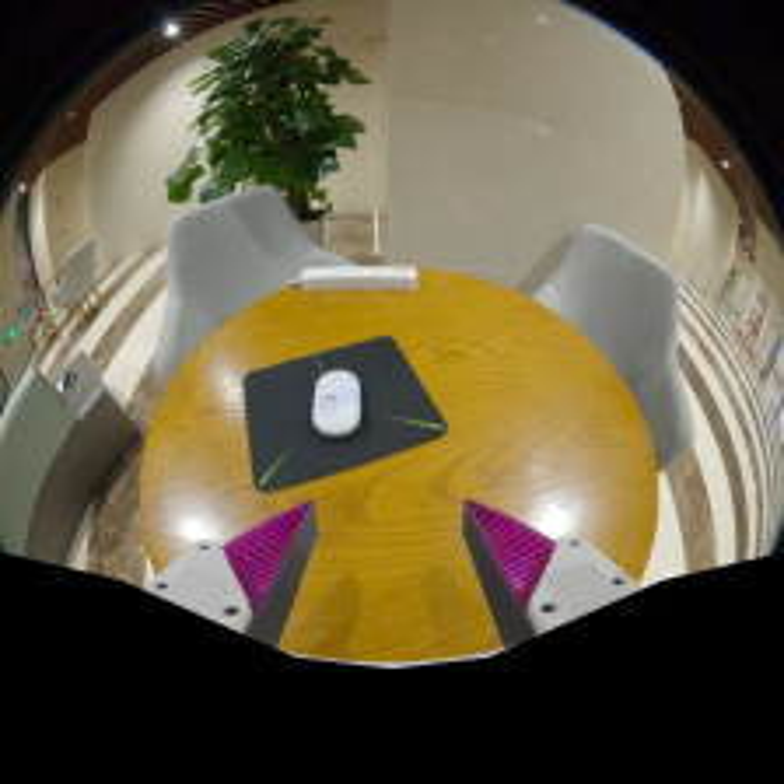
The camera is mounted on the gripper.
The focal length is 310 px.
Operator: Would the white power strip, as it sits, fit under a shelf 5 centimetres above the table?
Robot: Yes
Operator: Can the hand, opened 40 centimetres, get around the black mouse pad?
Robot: Yes
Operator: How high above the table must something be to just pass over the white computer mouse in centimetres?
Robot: It reaches 3.0 centimetres.
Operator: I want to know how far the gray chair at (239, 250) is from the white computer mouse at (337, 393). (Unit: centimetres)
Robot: Somewhere around 92.6 centimetres.
